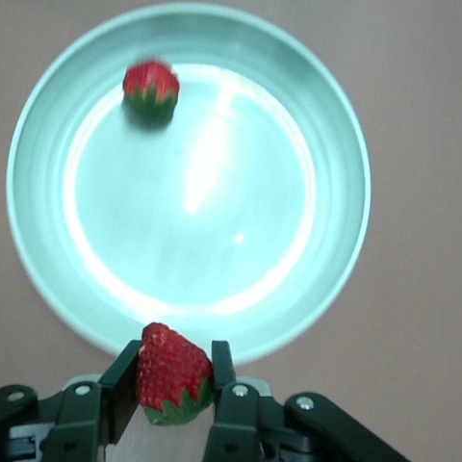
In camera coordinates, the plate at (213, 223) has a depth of 8.8 in.
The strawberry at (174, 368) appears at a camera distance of 5.1 in.
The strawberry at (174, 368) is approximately 1.0 in in width.
